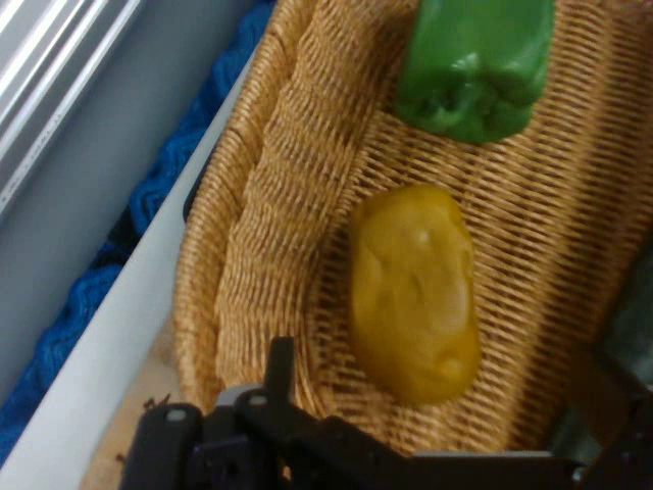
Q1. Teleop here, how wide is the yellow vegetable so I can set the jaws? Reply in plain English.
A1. I'd put it at 5.0 cm.

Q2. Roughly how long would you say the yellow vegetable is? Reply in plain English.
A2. It's 9.3 cm long.

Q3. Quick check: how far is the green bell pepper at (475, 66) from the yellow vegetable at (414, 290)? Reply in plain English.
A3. Somewhere around 10.0 cm.

